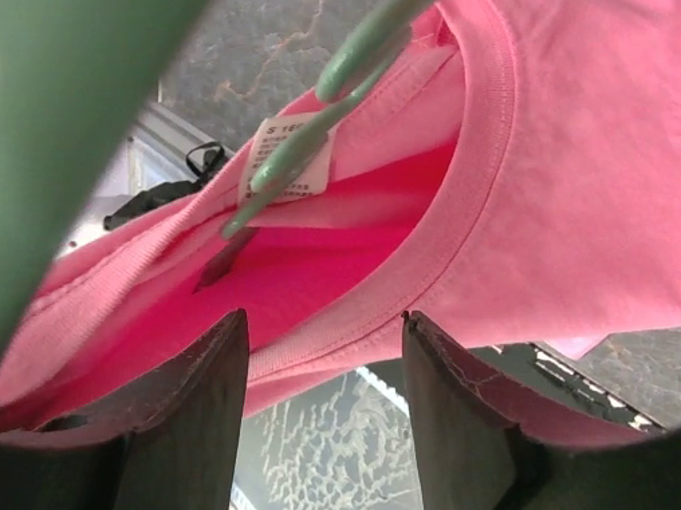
Seen from the camera, which is farther off, point (339, 408) or point (565, 390)?
a) point (339, 408) b) point (565, 390)

a

Estimate the camera's range to point (215, 494).
a) 17.2 cm b) 3.7 cm c) 10.3 cm d) 6.2 cm

c

does point (154, 176) sit further than 30 cm away from the lens
a) Yes b) No

a

